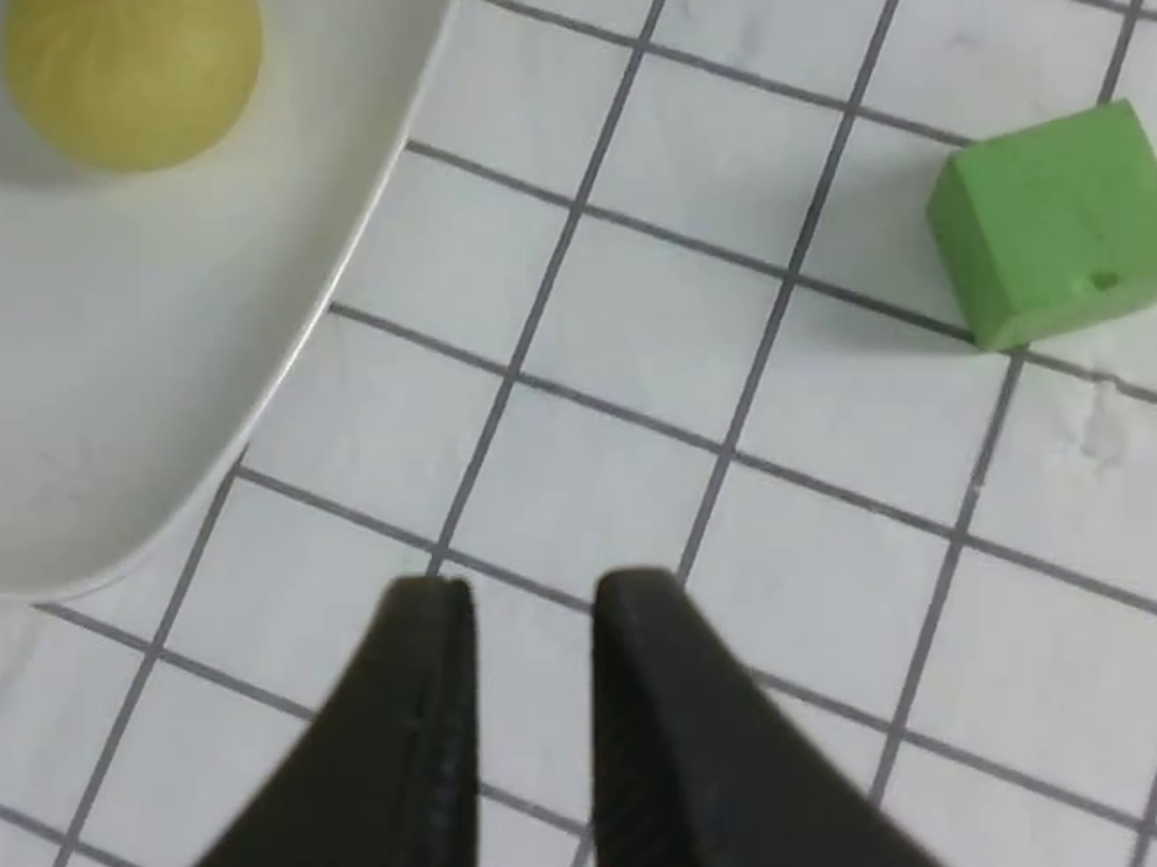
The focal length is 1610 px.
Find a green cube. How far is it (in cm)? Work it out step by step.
Position in the image: (1053, 206)
Edge pixels: (1025, 129), (1089, 323)
Apparent size = √((1089 − 1025)² + (323 − 129)²) = 204 px
True size ≈ 4.0 cm
Distance = focal length × true size / apparent size = 1610 × 4.0 / 204 = 31.6 cm
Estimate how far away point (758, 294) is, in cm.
34.4
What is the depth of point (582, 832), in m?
0.317
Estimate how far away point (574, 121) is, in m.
0.360
